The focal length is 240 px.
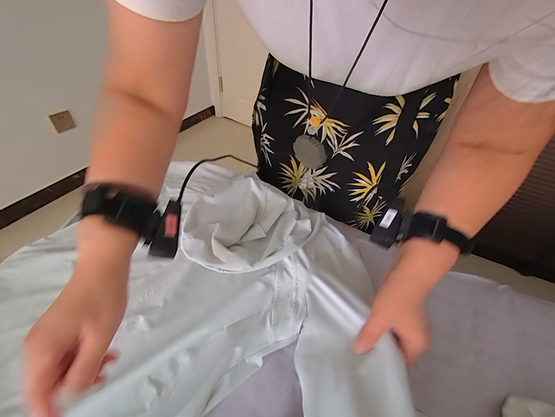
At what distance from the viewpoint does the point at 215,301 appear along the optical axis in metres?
0.369

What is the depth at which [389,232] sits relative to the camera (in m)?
0.321

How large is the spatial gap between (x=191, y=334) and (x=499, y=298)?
527 mm

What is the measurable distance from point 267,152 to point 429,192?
16.15 inches

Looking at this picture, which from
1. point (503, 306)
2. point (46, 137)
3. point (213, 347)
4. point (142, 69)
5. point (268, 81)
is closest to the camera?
point (142, 69)

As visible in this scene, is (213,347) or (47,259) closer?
(213,347)

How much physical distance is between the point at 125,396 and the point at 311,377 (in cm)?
21.4

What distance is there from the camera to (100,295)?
215 millimetres

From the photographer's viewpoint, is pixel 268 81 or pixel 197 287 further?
pixel 268 81

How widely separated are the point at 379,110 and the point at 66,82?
1481 millimetres

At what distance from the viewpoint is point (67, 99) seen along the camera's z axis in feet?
3.917

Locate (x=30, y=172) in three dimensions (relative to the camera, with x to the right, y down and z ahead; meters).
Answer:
(-1.144, -0.168, 1.133)

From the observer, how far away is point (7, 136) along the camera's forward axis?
98.6cm

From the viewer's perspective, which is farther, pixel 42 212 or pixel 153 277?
pixel 42 212

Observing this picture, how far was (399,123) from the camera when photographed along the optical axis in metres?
0.455

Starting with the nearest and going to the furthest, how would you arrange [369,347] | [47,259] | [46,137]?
[369,347] < [47,259] < [46,137]

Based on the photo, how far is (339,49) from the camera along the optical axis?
244 mm

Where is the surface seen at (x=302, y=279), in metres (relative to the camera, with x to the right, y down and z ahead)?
(0.039, 0.114, 0.391)

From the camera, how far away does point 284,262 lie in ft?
1.404

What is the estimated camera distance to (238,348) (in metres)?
0.316

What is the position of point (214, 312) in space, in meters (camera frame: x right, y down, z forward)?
(-0.092, 0.152, 0.357)

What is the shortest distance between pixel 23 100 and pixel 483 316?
1621 mm

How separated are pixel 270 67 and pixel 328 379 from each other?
568mm
